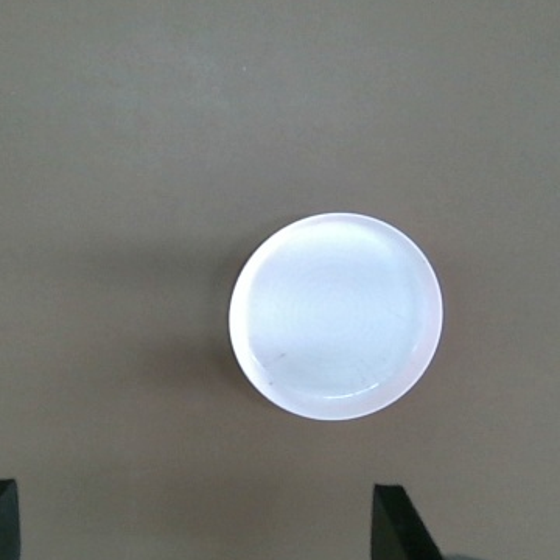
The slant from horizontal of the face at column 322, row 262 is 3°.
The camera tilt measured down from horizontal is 78°.
